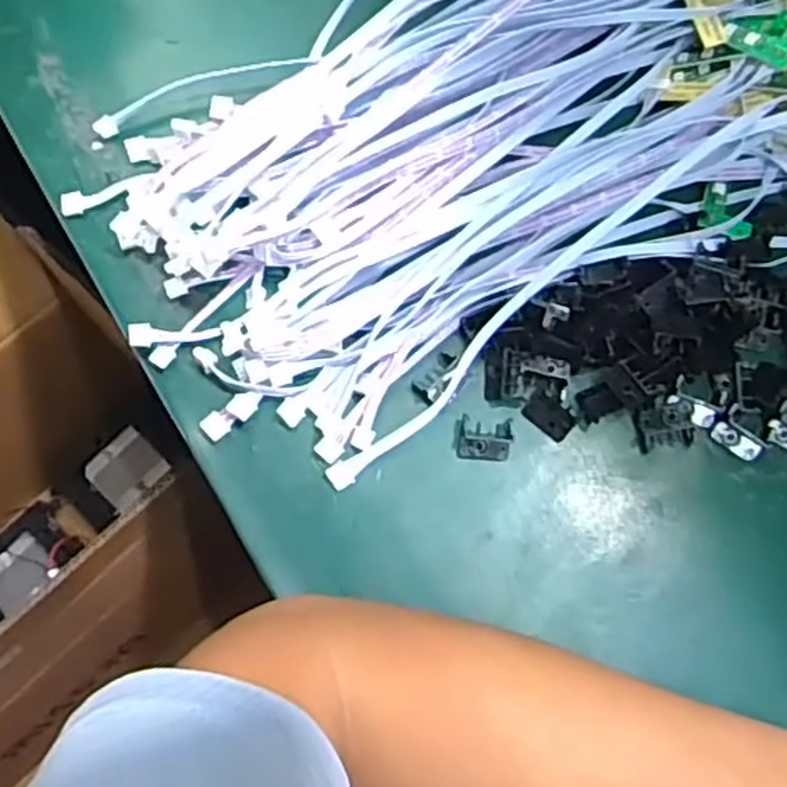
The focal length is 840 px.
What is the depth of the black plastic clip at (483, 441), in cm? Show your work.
Edges: (454, 438), (513, 438)
True size ≈ 2.9 cm
Size in the image = 513 - 454 = 59 px
Distance = focal length * true size / size in the image = 840 * 2.9 / 59 = 41.3 cm
